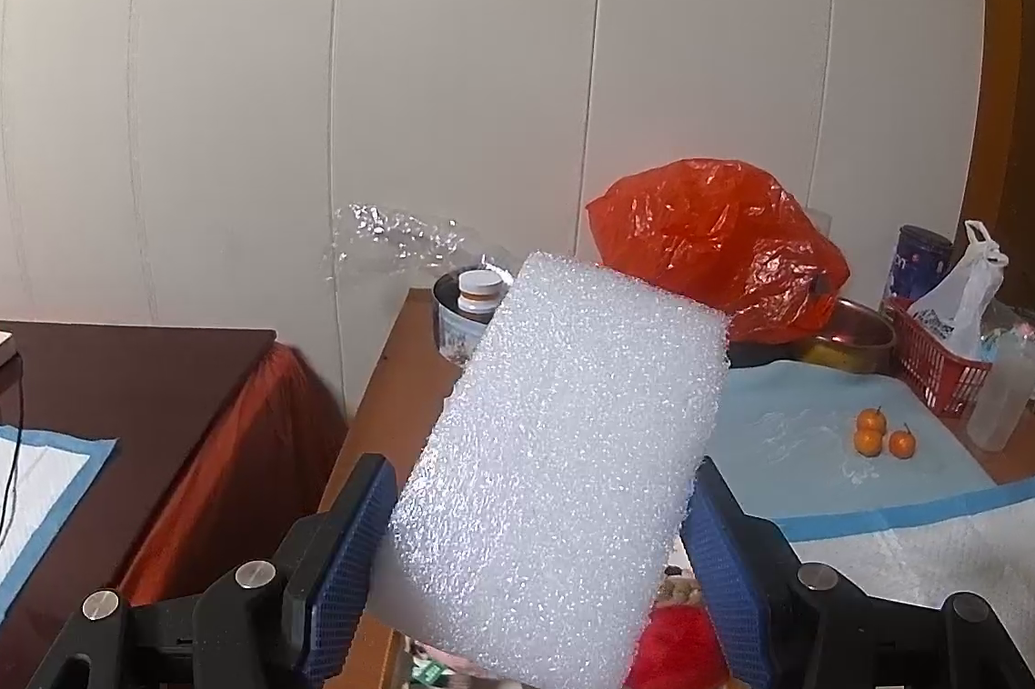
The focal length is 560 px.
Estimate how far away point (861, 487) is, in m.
0.496
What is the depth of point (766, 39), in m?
0.746
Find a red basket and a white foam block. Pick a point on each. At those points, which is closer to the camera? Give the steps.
Red basket: at (947, 381), depth ≈ 60.1 cm
White foam block: at (542, 504), depth ≈ 9.9 cm
Depths: 9.9 < 60.1
Answer: white foam block
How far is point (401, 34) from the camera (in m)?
0.731
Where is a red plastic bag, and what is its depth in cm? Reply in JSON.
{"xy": [714, 233], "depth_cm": 63.6}
